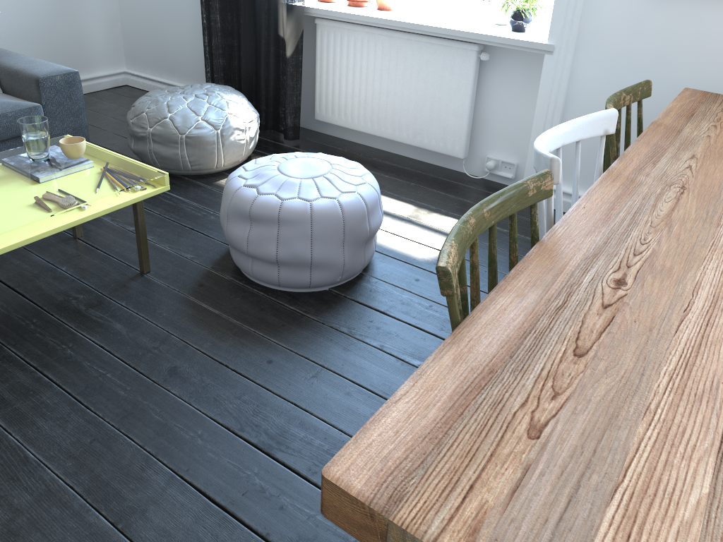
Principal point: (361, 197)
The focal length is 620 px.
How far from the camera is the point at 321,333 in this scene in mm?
2035

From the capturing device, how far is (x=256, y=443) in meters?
1.60

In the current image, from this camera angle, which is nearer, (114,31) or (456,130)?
(456,130)

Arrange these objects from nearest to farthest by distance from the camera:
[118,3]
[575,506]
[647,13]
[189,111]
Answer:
[575,506] < [647,13] < [189,111] < [118,3]

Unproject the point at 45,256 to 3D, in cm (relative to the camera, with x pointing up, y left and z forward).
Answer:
(-23, 121, 238)

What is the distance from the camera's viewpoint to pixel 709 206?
1355 mm

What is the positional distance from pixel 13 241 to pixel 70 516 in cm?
79

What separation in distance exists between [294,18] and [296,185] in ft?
4.93

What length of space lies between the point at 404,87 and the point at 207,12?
1.35 meters

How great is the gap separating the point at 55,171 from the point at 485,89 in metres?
9.77

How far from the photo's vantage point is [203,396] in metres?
1.75

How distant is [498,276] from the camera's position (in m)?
2.41

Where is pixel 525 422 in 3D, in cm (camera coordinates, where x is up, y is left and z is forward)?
(-27, -20, 74)

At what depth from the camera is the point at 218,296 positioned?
2.20 m

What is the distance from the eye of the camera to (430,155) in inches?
136

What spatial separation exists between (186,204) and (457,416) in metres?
2.31

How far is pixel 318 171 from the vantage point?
7.51 ft

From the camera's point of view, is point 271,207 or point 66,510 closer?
point 66,510

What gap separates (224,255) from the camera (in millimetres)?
2454

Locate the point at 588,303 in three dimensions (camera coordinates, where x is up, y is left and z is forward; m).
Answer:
(-0.17, -0.36, 0.98)

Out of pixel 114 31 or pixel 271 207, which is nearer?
pixel 271 207

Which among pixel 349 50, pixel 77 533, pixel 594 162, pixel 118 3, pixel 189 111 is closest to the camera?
pixel 77 533

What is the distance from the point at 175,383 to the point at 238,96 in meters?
1.88
